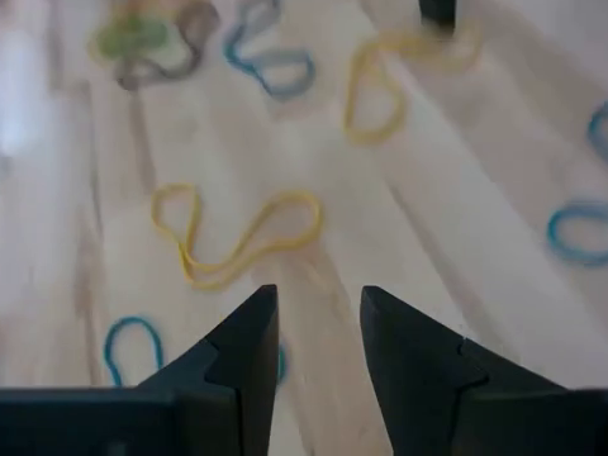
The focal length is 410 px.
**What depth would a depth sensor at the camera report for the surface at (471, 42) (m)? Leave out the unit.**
0.258

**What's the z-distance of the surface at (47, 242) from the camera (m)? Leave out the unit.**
0.269

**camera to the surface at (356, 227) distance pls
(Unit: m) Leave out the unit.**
0.220

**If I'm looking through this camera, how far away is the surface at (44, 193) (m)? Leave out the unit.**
0.293

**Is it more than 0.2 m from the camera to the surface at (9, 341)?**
Yep.

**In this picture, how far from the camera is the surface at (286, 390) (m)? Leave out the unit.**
0.190

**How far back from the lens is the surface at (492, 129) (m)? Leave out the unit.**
0.227

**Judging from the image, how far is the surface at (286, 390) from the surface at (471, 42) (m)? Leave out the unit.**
0.231

